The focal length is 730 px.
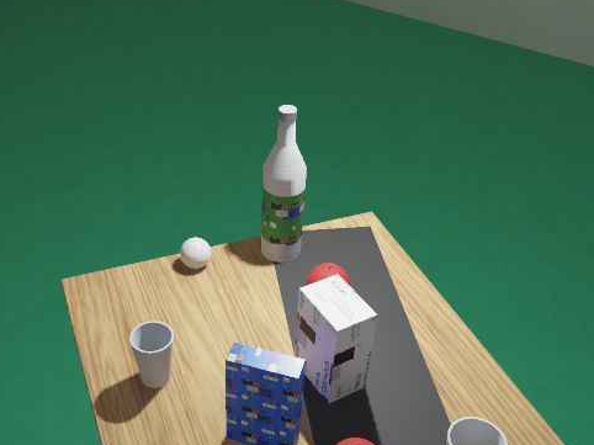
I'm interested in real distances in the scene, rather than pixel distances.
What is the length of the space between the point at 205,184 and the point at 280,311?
5.579 ft

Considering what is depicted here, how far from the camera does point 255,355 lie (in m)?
0.957

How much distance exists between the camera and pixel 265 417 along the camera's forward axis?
99.5cm

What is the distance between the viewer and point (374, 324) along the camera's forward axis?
105.5 centimetres

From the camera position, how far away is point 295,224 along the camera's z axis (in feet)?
4.343

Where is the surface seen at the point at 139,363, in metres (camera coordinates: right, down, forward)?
(-0.235, 0.210, 1.078)

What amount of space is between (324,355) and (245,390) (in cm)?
15.0

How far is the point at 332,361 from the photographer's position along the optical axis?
1.056m

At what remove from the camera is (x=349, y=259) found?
138.5cm

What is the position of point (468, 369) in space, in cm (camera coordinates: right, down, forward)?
(27.5, 23.6, 118.4)

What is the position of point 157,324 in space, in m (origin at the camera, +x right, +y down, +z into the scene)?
(-0.213, 0.156, 1.103)

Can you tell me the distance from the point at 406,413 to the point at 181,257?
485 mm

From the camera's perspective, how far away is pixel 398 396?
1.130m

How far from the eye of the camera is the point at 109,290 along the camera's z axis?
4.206 ft

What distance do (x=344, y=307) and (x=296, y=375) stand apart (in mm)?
155

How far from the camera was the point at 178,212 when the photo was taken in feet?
9.005

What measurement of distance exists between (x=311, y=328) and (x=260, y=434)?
170mm
